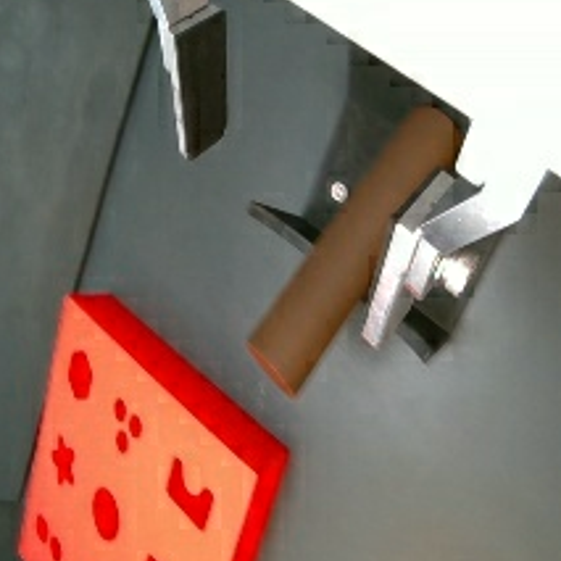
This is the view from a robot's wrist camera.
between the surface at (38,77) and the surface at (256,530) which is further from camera The surface at (38,77)
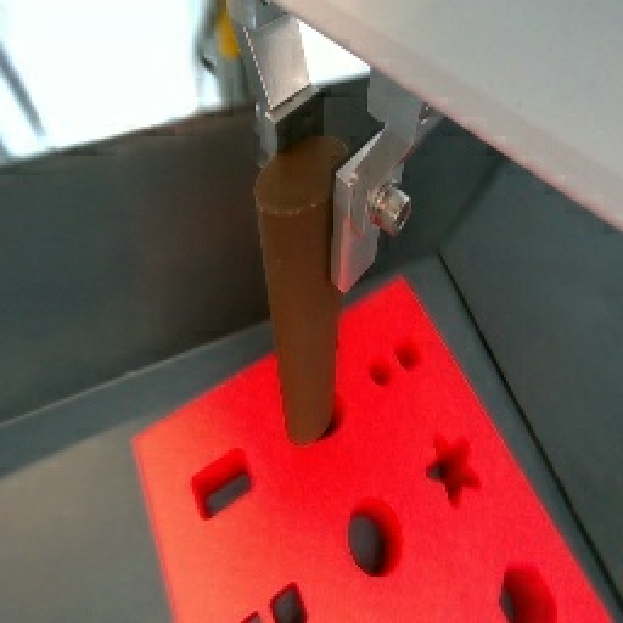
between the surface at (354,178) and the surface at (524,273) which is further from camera The surface at (524,273)
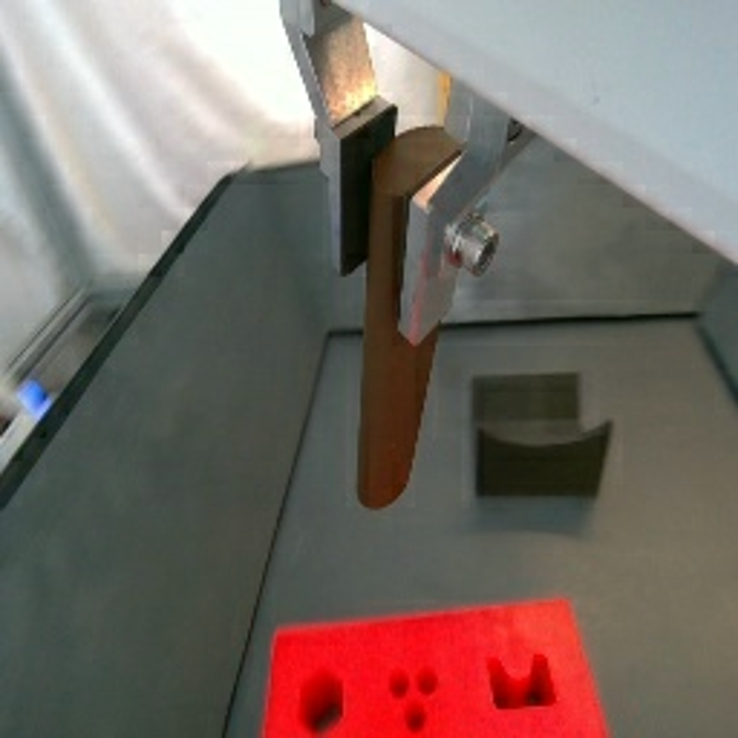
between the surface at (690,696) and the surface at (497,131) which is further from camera The surface at (690,696)
